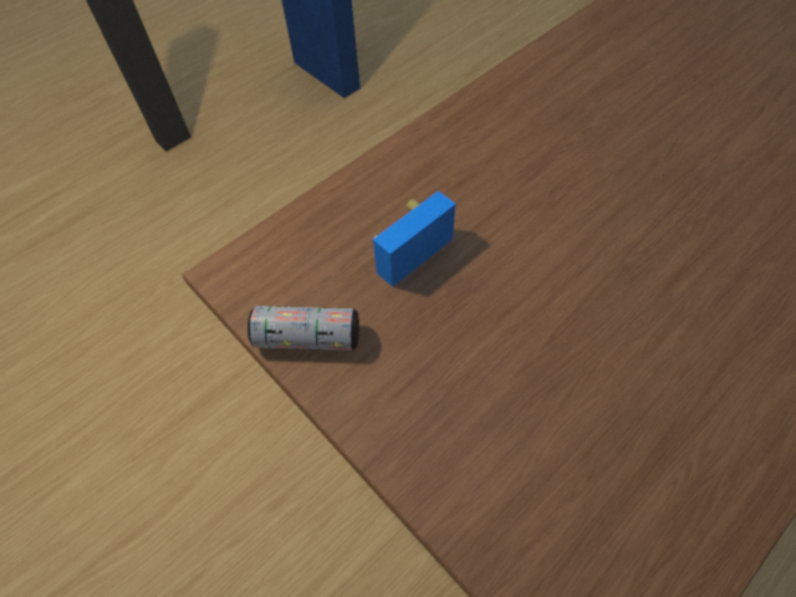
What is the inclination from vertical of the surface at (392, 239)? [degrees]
90 deg
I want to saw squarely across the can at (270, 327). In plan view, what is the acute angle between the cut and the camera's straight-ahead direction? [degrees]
3 deg
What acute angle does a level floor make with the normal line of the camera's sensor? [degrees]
57 deg
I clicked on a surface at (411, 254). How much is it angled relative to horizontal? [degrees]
90 deg
